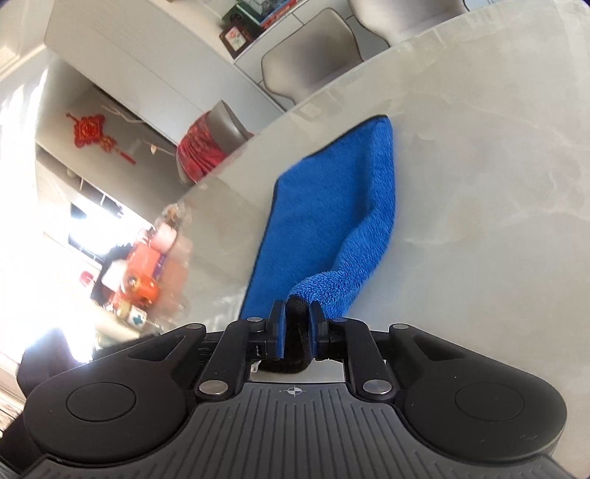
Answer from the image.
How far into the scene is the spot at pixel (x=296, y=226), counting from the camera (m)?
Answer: It's 0.32 m away.
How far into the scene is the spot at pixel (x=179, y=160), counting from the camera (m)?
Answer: It's 1.20 m away.
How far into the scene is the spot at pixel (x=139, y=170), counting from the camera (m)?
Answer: It's 2.67 m away.
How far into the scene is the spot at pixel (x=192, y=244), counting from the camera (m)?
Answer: It's 0.58 m away.
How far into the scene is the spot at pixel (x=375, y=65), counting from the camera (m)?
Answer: It's 0.44 m away.
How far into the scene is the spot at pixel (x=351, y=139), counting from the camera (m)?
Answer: It's 0.33 m away.
